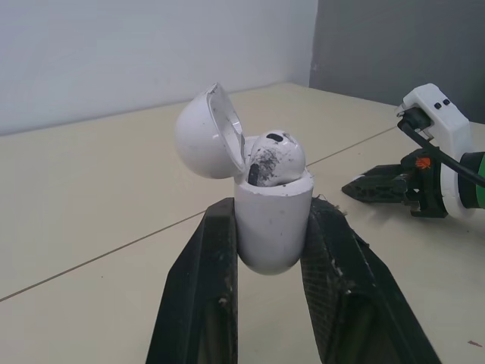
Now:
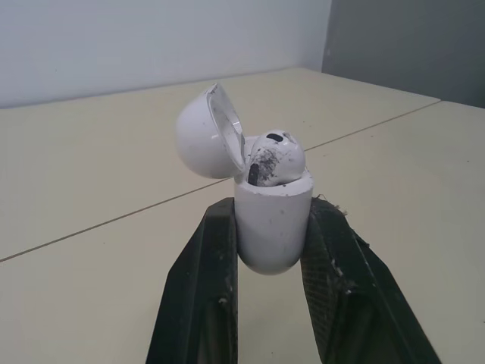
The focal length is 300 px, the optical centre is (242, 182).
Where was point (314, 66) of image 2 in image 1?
[301, 82]
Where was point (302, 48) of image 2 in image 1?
[290, 65]
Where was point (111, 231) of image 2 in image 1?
[107, 265]
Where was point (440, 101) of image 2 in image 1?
hidden
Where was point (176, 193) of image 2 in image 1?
[170, 222]
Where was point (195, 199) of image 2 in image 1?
[189, 227]
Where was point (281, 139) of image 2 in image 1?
on the gripper
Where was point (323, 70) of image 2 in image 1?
[310, 86]
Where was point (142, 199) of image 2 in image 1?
[136, 229]
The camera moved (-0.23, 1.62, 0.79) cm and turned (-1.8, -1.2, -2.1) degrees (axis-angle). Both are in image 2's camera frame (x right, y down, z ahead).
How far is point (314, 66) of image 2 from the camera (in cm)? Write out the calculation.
Match in image 1: (301, 82)
Lens distortion: small
With the camera's turn undone = (301, 82) rotated by (1.8, 1.2, 2.1) degrees = (312, 73)
Parallax in y = 73 − 66 = 7 px, too small to triangulate
Depth by eye ≈ 90.8 cm
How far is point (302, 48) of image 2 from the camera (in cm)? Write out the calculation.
Match in image 1: (290, 65)
Lens distortion: small
With the camera's turn undone = (290, 65) rotated by (1.8, 1.2, 2.1) degrees = (302, 56)
Parallax in y = 56 − 48 = 8 px, too small to triangulate
Depth by eye ≈ 85.9 cm
